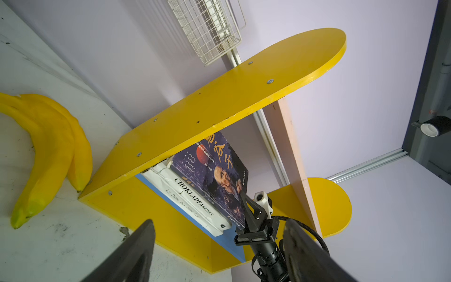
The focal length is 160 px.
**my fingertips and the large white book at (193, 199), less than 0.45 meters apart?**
Yes

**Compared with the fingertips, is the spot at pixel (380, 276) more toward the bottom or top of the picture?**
Bottom

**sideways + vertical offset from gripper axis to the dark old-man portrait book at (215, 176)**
Left 0.014 meters and down 0.126 meters

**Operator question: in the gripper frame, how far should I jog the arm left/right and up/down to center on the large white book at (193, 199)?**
Left 0.060 meters and down 0.167 meters

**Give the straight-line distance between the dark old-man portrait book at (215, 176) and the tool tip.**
About 0.237 meters

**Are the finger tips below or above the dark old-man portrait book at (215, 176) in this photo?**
Below

